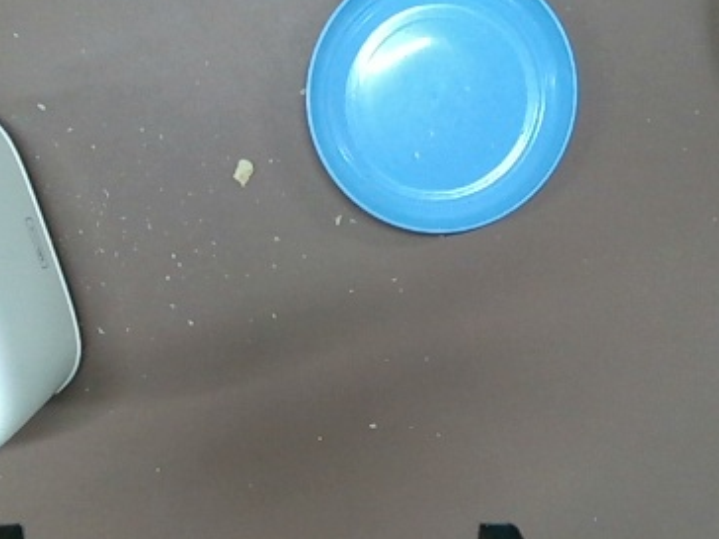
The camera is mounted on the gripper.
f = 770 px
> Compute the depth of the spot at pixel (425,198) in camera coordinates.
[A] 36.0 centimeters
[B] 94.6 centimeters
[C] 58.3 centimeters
[C]
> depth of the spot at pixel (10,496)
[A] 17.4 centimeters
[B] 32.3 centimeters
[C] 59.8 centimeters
[C]
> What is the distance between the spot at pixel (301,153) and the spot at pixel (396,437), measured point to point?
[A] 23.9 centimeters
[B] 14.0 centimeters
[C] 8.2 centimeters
[A]
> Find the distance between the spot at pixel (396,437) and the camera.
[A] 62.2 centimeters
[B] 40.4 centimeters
[A]
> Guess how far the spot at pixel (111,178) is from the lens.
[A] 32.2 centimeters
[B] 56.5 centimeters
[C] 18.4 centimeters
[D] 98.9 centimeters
[B]
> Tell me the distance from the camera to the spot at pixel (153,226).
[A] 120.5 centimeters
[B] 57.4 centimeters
[B]
